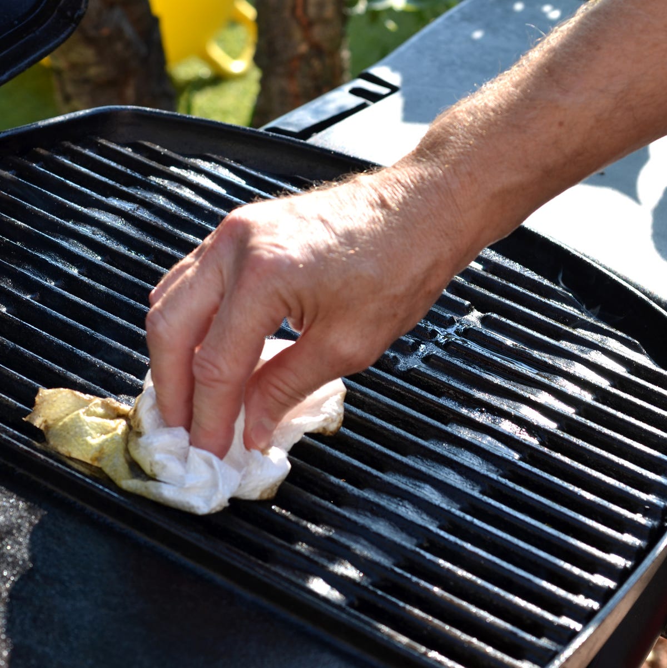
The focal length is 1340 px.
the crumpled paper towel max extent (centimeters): 17.5
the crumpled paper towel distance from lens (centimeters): 75.9
